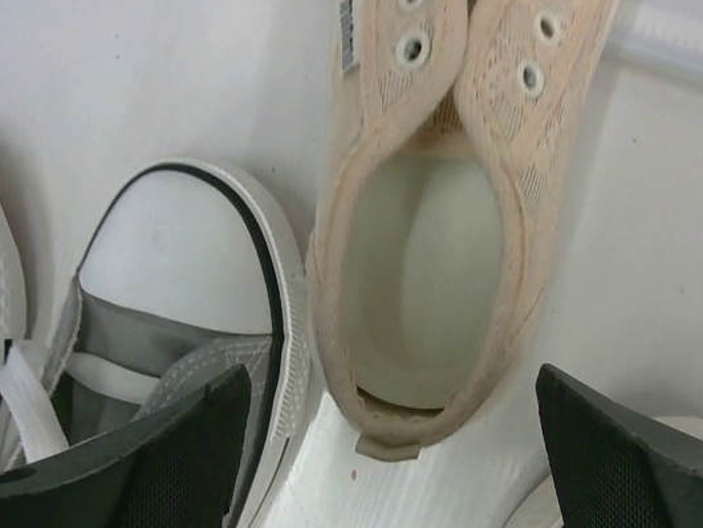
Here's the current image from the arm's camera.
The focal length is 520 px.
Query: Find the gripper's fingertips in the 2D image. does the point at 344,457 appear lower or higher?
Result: lower
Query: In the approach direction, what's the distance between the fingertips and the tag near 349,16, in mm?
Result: 62
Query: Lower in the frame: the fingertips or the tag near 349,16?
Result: the fingertips
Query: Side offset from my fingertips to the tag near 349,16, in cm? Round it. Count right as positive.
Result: -1
